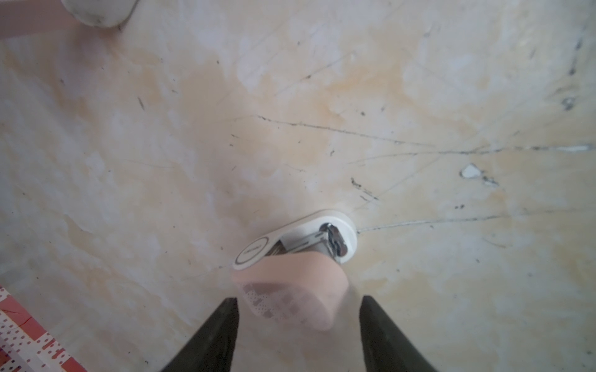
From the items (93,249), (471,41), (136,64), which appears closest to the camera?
(471,41)

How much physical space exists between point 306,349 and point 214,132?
0.513ft

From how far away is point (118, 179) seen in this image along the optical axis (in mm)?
145

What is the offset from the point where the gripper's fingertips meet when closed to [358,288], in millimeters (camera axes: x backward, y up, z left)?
(-32, -7, -34)

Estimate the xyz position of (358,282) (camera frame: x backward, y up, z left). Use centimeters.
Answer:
(-12.4, -5.5, -3.3)

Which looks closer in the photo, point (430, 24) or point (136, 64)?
point (430, 24)

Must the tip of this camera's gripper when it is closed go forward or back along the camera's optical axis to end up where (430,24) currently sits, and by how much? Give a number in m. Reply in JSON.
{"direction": "back", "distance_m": 0.017}

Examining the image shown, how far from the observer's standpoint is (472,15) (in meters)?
0.073

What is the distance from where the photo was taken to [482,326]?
113 millimetres

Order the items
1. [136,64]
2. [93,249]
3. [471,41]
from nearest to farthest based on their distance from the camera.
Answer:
1. [471,41]
2. [136,64]
3. [93,249]

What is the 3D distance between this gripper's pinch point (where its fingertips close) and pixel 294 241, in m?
0.030

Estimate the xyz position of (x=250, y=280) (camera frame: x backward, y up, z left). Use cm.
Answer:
(-9.5, -4.1, 2.4)

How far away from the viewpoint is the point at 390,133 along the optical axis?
0.092 m

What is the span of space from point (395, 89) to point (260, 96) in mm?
60

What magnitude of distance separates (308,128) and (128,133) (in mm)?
114

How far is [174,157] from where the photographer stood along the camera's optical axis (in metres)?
0.126

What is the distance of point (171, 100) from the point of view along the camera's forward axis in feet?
0.374

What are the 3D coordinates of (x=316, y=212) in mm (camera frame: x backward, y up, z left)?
(-115, -14, -8)

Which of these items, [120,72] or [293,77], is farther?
[120,72]

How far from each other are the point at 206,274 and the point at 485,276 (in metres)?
0.171

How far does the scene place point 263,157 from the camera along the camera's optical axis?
112mm

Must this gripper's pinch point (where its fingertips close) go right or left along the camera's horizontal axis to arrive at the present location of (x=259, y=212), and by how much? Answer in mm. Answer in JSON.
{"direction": "left", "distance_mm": 25}

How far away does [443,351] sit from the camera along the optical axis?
0.126 metres

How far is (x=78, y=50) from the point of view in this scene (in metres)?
0.118

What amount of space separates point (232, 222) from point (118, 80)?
0.098 m

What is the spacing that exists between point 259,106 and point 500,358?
184 mm
